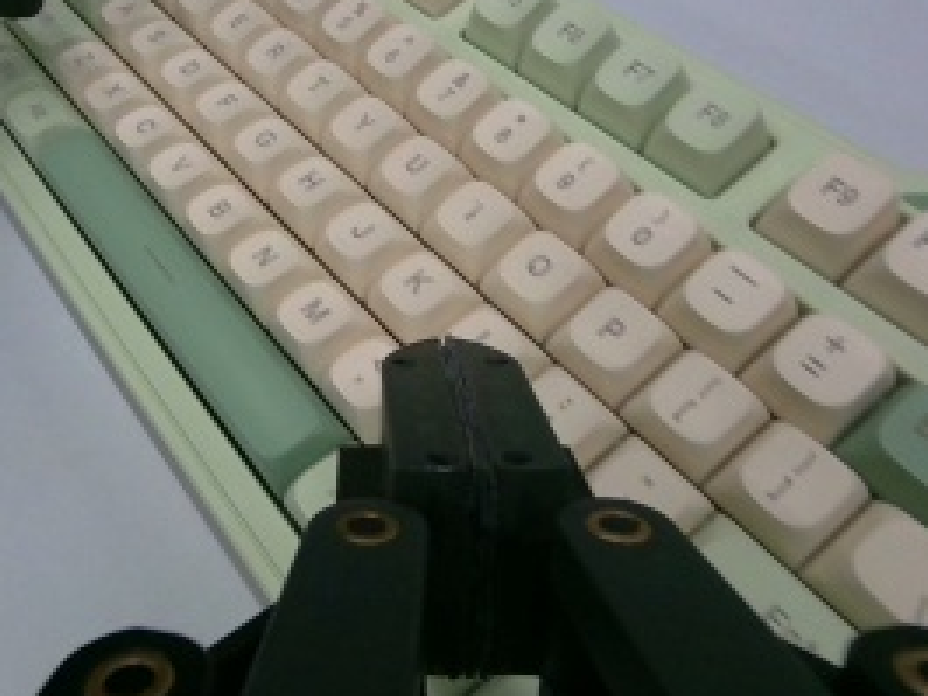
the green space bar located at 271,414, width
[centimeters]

Roughly 1.7 cm.

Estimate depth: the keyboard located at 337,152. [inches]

Close to 6.9 in.

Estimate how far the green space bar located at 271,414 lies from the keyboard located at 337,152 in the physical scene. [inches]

Around 2.6 in, point to point.

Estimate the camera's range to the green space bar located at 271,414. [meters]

Approximately 0.143 m.

